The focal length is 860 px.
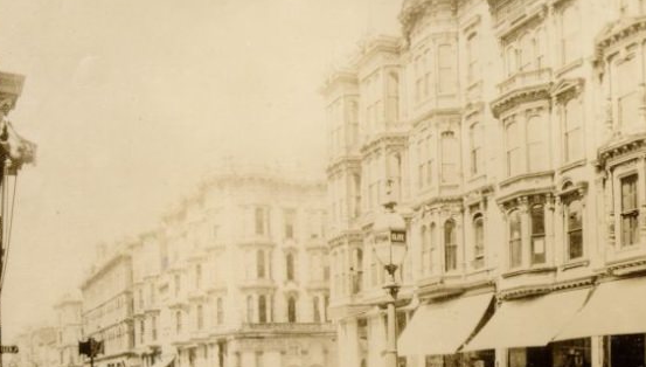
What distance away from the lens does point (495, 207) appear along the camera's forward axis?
22145 millimetres

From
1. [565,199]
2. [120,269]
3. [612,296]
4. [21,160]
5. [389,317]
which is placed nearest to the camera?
[21,160]

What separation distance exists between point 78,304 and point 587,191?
1152 cm

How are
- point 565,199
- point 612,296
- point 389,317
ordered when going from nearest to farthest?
point 389,317 → point 612,296 → point 565,199

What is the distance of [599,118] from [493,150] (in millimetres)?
4668

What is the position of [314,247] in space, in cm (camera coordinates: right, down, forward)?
(-30, 236, 3176)

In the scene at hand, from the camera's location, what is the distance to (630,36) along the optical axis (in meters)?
16.2

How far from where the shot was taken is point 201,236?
2112cm

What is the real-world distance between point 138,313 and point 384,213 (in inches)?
403

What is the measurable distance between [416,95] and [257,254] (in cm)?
658

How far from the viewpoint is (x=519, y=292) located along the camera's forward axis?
20.4m

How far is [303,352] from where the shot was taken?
35.0m

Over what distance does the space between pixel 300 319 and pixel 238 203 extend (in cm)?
1339

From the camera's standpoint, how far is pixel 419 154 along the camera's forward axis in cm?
2496

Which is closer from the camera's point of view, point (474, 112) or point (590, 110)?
point (590, 110)

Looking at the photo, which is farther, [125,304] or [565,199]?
[565,199]

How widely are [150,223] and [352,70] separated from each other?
10321 mm

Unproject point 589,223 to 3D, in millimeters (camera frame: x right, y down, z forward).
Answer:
(5806, 880, 18670)

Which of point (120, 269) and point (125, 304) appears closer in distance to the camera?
point (120, 269)

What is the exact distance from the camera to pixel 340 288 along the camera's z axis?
31.5m

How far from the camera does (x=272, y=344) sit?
101 feet

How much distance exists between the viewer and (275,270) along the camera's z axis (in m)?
28.3

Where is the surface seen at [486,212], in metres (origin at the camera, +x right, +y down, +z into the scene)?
(4.35, 0.76, 22.82)
